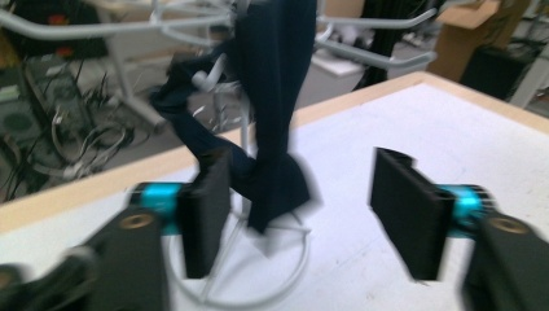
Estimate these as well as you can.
the surface at (525, 99) camera depth - 1.701 m
the surface at (374, 115) behind the surface at (505, 176) (depth) - 0.110 m
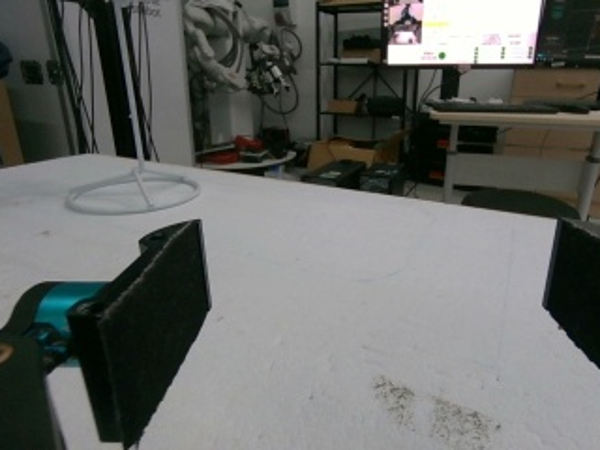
the surface at (306, 265) camera depth - 0.299 m
the surface at (374, 128) behind the surface at (494, 314) (depth) - 2.859 m
